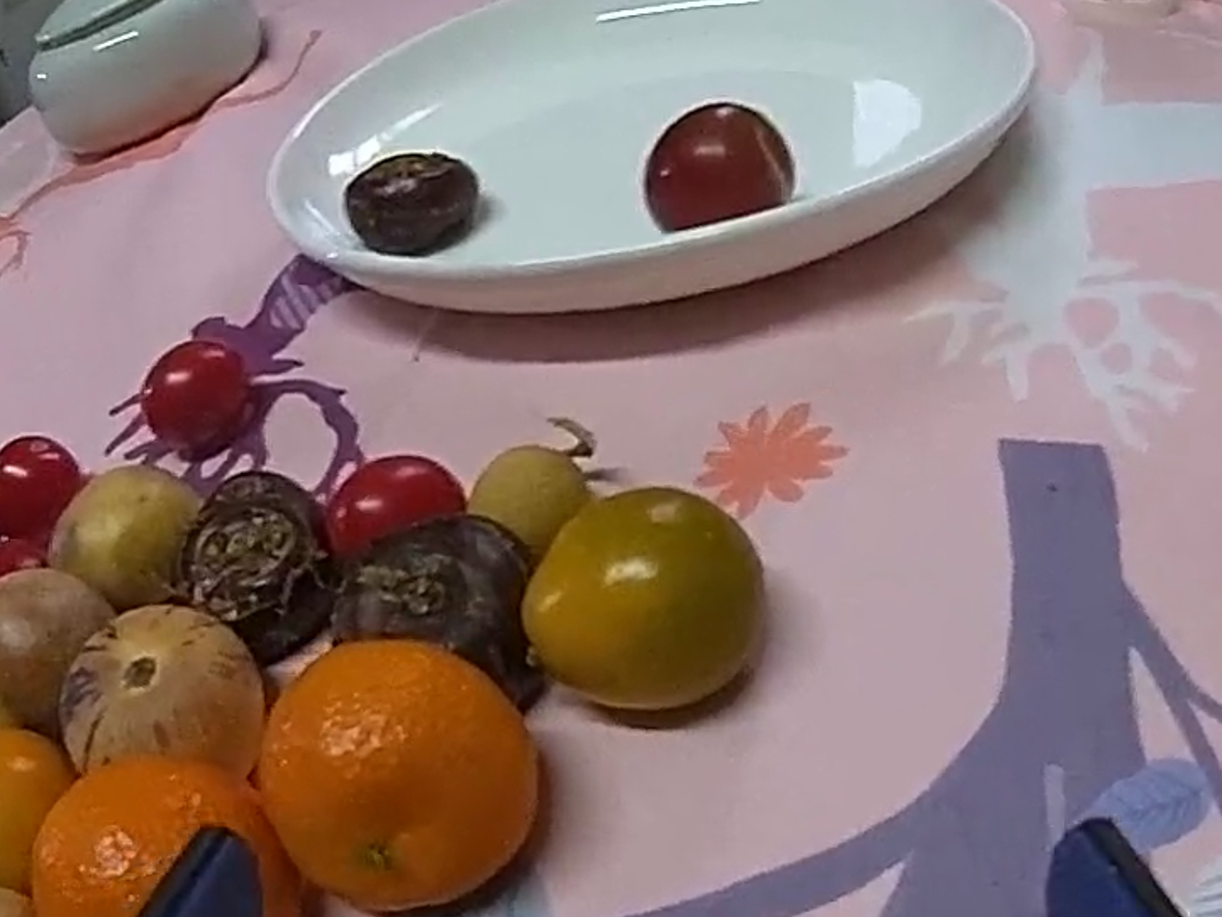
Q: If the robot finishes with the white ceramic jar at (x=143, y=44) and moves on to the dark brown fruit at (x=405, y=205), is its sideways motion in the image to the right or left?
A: right
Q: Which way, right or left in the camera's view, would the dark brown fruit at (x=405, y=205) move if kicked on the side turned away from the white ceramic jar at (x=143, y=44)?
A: left
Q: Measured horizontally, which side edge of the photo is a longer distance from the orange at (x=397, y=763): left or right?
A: right
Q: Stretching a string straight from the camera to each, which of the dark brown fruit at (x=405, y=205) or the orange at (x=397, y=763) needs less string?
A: the orange
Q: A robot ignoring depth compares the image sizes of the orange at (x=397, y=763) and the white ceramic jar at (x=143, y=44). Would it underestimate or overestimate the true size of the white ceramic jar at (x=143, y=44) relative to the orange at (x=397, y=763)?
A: underestimate
